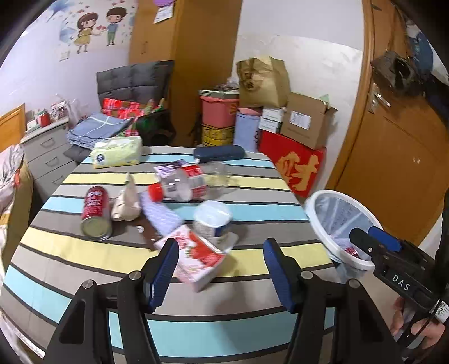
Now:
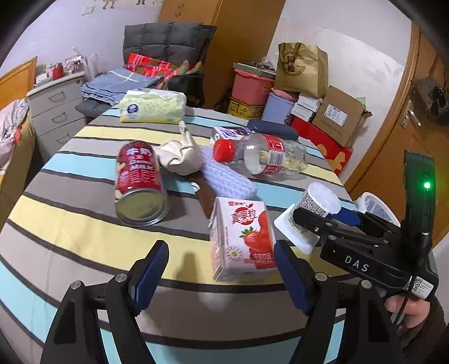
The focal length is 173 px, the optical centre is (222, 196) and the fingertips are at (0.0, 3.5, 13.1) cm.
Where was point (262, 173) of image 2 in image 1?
[194, 197]
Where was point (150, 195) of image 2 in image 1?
[97, 220]
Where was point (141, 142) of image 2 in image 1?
[97, 186]
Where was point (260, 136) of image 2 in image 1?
[179, 168]
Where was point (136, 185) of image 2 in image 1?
[89, 214]
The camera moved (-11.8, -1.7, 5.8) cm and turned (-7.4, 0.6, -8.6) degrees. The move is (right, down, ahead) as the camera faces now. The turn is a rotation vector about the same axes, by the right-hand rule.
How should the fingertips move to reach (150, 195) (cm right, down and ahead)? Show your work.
Match in image 1: (97, 220)
Lens distortion: too large to triangulate
Depth by eye ≈ 13.4 cm
Right of the camera ≈ -6.0 cm
Down from the camera ≈ 0.0 cm
From the fingertips = (right, down, depth) − fingertips = (-6.0, 0.0, 13.4) − (0.0, 3.5, 13.1) = (-6.0, -3.5, 0.3) cm
Would closing now pinch that exact spot? no
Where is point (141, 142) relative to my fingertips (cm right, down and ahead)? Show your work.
Match in image 1: (97, 186)
Lens distortion: too large to triangulate
Depth by eye ≈ 17.0 cm
Right of the camera ≈ -9.0 cm
Down from the camera ≈ -6.0 cm
From the fingertips = (right, down, depth) − fingertips = (-9.0, -6.0, 17.0) − (0.0, 3.5, 13.1) = (-9.0, -9.5, 3.9) cm
Would closing now pinch that exact spot? no
